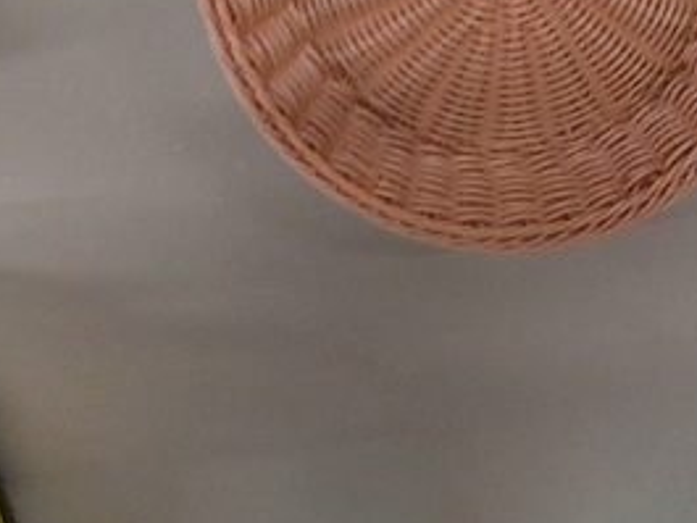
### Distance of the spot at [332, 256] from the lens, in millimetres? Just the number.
597

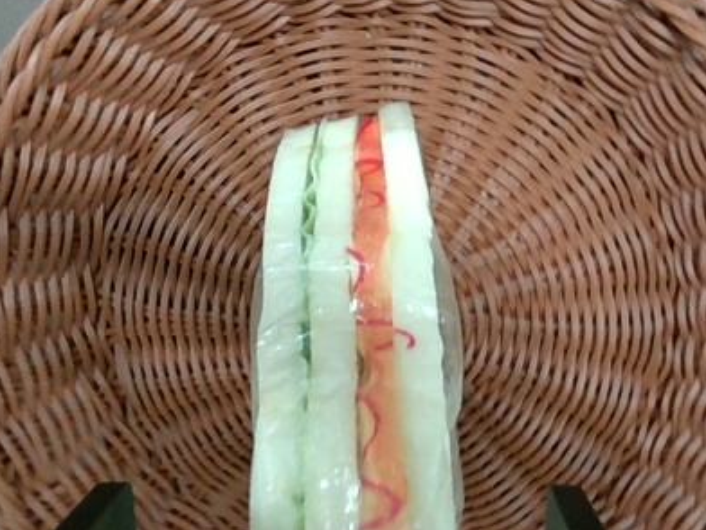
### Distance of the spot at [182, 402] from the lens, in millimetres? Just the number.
273

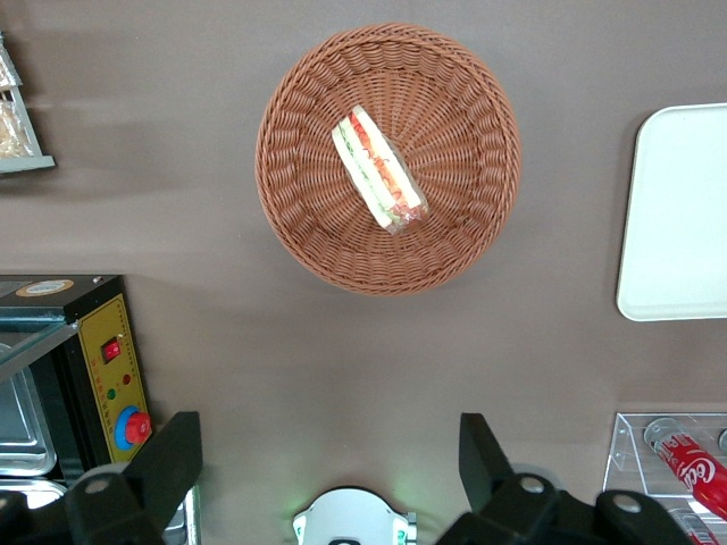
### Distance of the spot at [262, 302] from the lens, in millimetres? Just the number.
607

